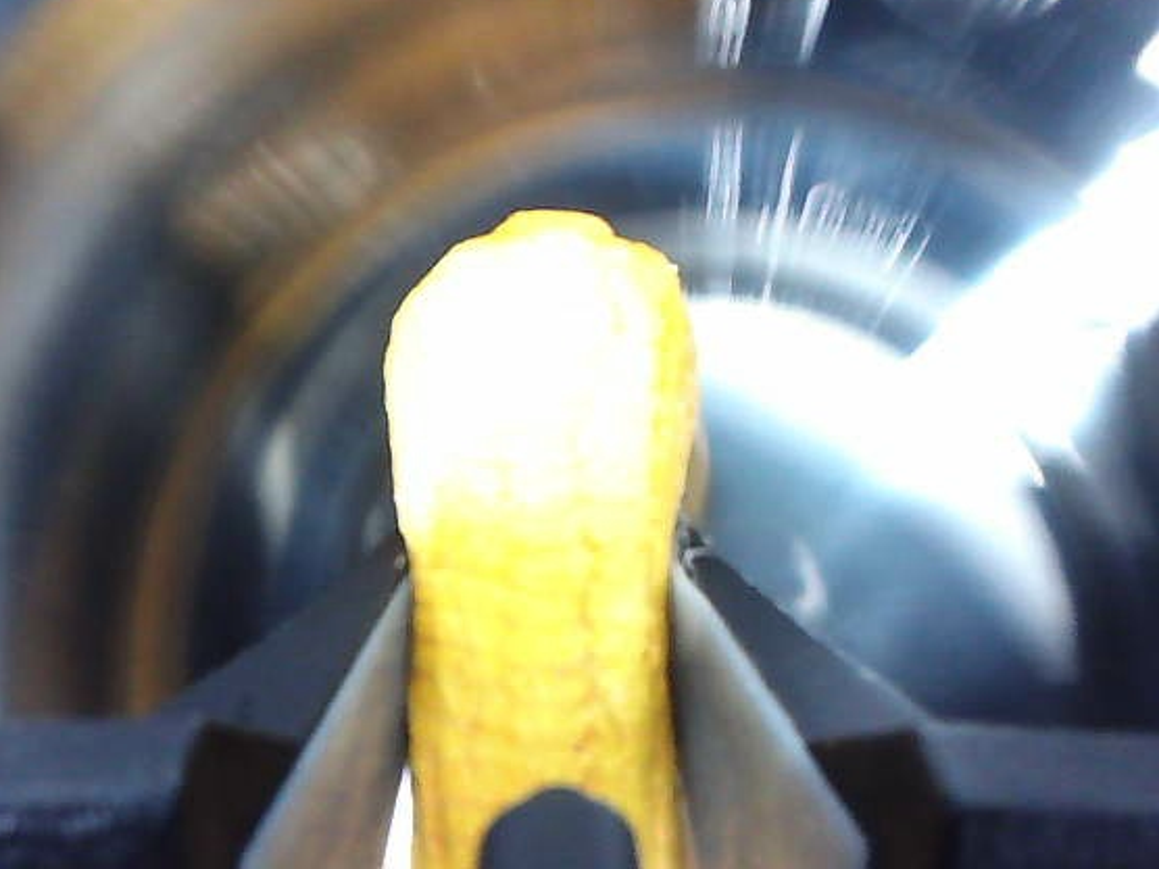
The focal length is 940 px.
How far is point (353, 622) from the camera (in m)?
0.098
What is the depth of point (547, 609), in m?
0.098
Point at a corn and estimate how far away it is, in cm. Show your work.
Position in the image: (538, 367)
Edge pixels: (541, 211), (541, 788)
Size in pixels = 788 - 211 = 577 px
True size ≈ 6.4 cm
Distance = focal length × true size / size in pixels = 940 × 6.4 / 577 = 10.4 cm
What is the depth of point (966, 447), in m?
0.187
